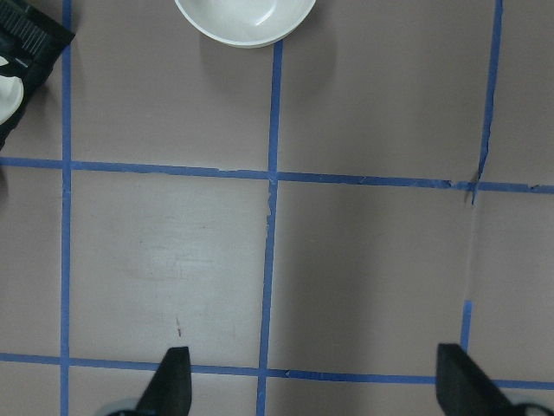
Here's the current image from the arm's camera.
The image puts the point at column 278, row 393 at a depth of 490 millimeters.
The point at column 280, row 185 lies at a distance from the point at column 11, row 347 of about 383 millimeters.
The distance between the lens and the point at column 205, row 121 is 459 millimeters.
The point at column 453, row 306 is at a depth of 478 millimeters.
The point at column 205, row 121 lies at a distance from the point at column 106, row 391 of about 349 millimeters.
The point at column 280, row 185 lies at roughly 466 millimeters from the camera.
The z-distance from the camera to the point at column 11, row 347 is 486 millimeters.
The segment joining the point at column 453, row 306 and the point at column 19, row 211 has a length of 524 millimeters.
